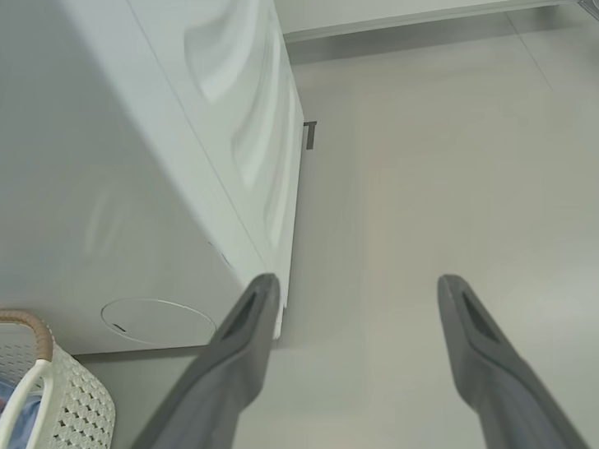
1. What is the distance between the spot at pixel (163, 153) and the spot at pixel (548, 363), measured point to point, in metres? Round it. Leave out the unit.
0.39
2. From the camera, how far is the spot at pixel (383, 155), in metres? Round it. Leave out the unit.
0.65
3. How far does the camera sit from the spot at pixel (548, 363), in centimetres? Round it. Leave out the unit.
36
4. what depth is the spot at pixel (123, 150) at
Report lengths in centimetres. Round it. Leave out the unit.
26
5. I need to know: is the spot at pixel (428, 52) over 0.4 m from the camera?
yep
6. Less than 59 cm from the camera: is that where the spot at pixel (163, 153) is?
yep
